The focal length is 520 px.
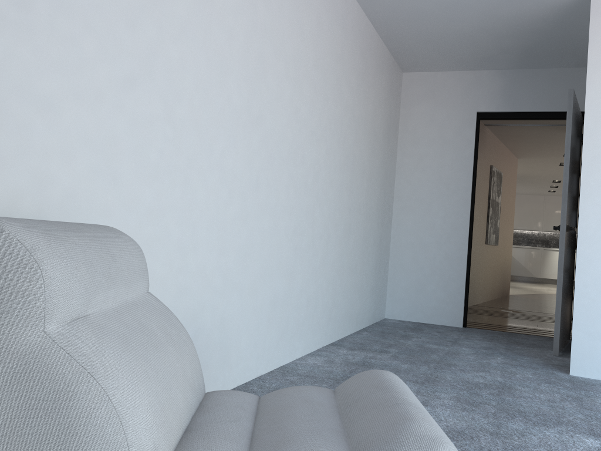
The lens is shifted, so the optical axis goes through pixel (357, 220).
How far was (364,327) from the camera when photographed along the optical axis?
4481mm

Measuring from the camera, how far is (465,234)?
4.98 metres

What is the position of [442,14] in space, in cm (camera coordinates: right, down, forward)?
(65, -156, 391)

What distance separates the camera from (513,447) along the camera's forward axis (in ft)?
6.43

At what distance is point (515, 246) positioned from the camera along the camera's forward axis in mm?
14671

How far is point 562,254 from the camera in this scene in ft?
12.8

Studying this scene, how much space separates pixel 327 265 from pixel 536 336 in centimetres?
232

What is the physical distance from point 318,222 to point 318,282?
1.31 feet

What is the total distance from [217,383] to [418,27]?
124 inches

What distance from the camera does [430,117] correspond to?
5163mm

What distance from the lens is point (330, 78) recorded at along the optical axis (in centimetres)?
338

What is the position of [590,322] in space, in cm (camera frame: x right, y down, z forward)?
(146, 64, 324)

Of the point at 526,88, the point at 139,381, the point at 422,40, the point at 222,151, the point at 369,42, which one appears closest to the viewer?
the point at 139,381

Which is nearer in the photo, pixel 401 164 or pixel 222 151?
pixel 222 151

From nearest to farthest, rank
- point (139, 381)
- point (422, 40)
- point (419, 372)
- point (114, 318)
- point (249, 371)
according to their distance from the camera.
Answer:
point (139, 381)
point (114, 318)
point (249, 371)
point (419, 372)
point (422, 40)

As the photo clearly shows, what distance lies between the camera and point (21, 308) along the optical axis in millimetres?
786

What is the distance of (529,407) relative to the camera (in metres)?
2.49

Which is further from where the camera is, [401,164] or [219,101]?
[401,164]

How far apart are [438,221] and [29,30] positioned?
4.11 meters

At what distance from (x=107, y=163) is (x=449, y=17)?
10.1 ft

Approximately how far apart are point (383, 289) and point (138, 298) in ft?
13.0

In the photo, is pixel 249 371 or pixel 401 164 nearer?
pixel 249 371

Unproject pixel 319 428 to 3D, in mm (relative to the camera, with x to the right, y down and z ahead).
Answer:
(-76, 416, 1034)
